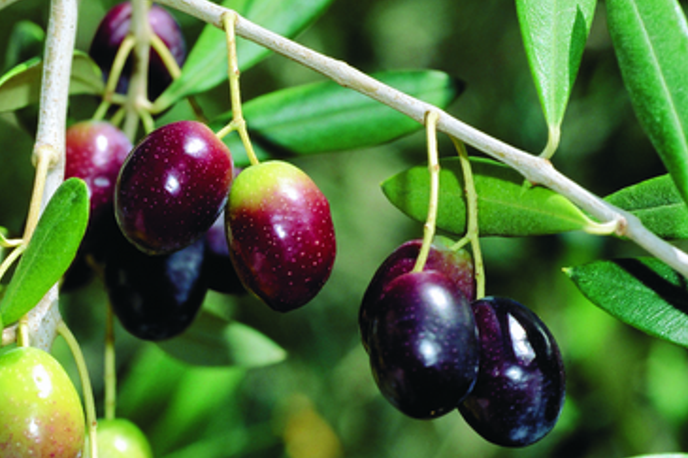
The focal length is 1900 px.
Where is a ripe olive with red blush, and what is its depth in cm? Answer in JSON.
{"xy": [29, 423], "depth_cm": 25.8}
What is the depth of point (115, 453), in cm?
30.3
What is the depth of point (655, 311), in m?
0.279
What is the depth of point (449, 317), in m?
0.258
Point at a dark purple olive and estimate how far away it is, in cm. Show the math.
Pixel: (513, 376)
Opposite edges: (509, 300), (517, 447)
Span in the image = sqrt((517 - 509)**2 + (447 - 300)**2) = 147 px
Actual span ~ 2.1 cm
Depth = focal length * actual span / span in the image = 1900 * 2.1 / 147 = 27.1 cm
